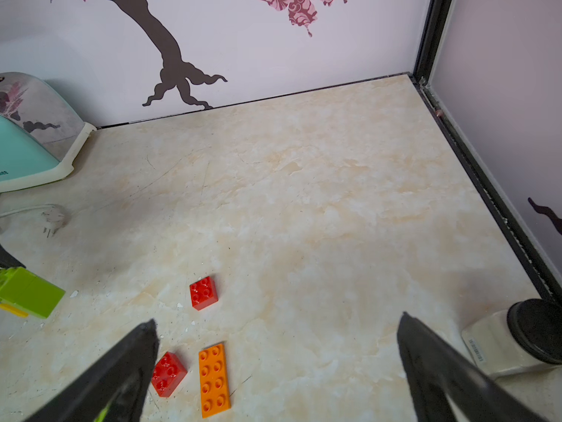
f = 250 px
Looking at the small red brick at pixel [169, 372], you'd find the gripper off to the right in this shot.
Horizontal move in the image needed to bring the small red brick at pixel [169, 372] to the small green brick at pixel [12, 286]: left.
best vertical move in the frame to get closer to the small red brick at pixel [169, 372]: down
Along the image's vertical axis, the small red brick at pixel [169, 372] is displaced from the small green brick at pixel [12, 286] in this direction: down.
